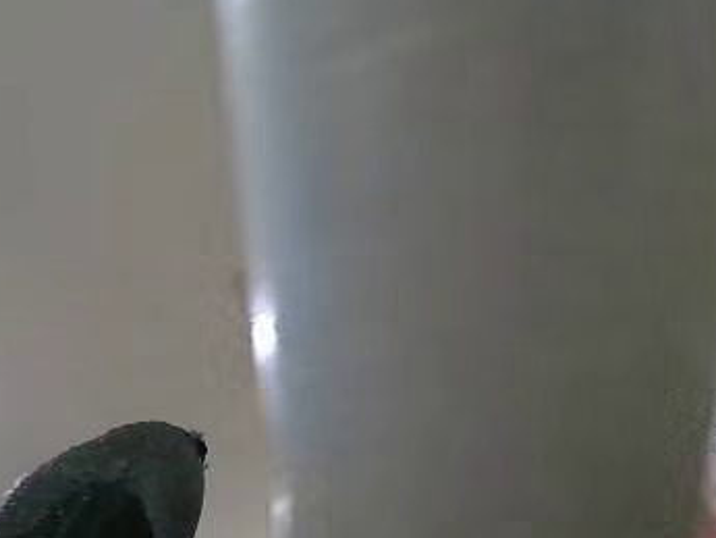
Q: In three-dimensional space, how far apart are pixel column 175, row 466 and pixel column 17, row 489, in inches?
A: about 0.7 inches
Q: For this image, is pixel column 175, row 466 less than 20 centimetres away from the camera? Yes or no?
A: yes
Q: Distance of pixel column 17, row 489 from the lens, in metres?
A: about 0.081 metres
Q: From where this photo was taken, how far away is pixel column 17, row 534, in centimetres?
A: about 7.0 centimetres
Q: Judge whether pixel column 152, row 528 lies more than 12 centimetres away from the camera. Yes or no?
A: no
